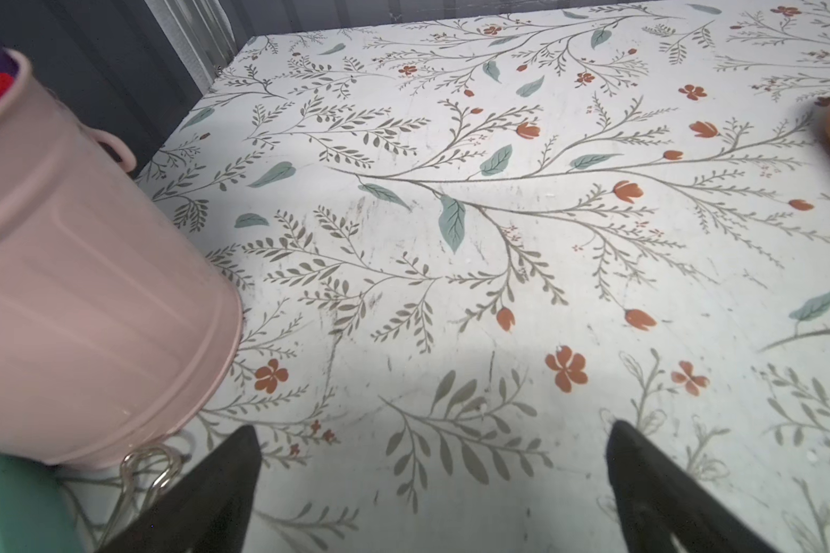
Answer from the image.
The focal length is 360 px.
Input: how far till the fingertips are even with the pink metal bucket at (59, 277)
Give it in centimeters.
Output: About 3.1 centimeters.
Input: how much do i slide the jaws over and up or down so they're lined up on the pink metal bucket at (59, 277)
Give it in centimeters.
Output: Just 11.4 centimeters left and 2.8 centimeters up.
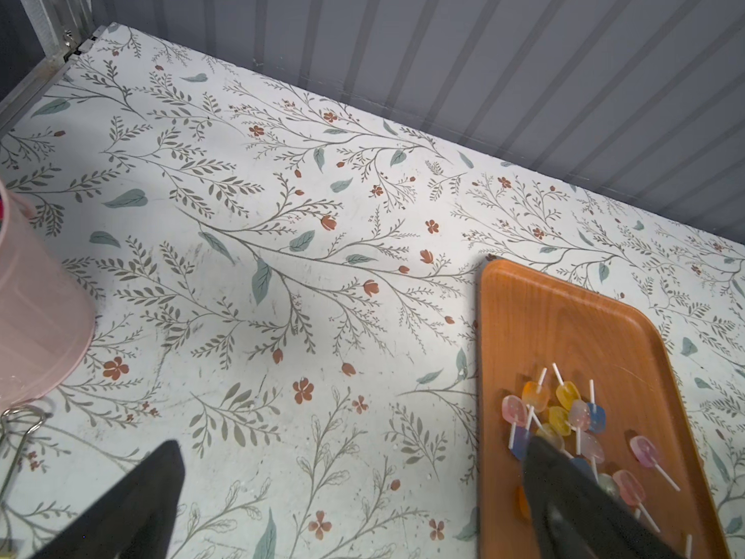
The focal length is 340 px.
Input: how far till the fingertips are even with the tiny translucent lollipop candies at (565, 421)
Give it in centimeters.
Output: About 13.9 centimeters.
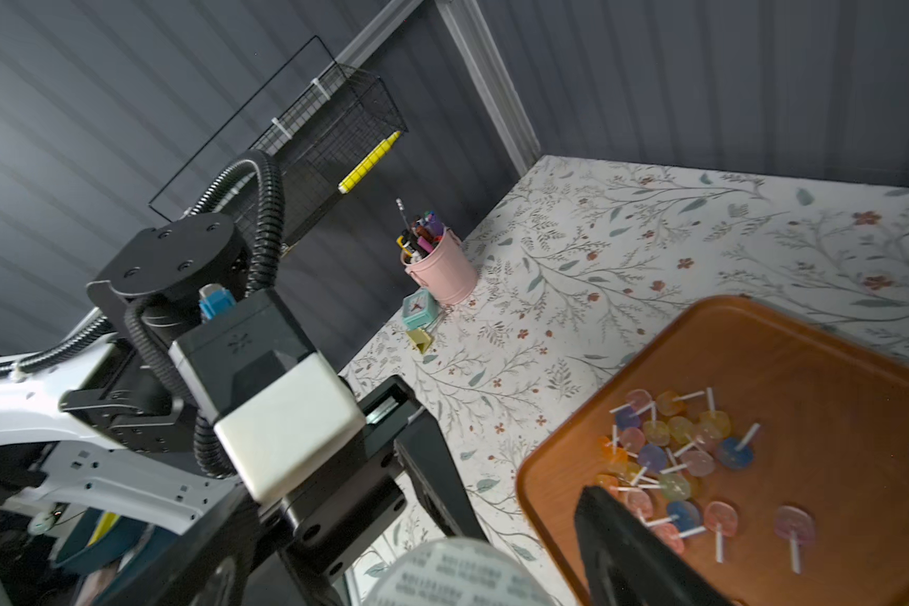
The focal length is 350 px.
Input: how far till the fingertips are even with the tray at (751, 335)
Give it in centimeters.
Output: About 23.2 centimeters.
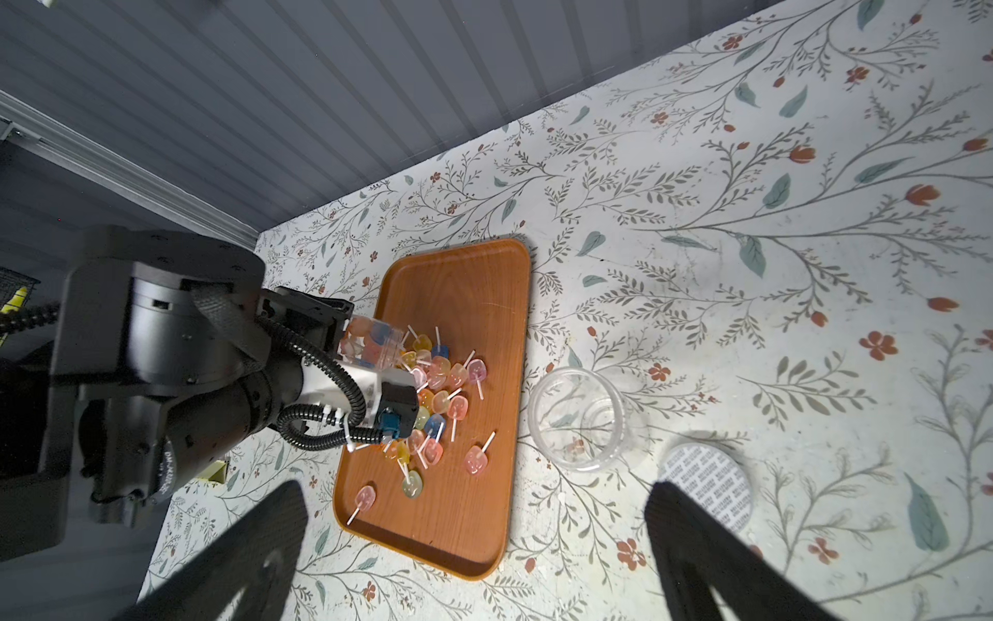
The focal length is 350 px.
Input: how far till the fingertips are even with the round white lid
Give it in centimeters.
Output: About 9.8 centimeters.
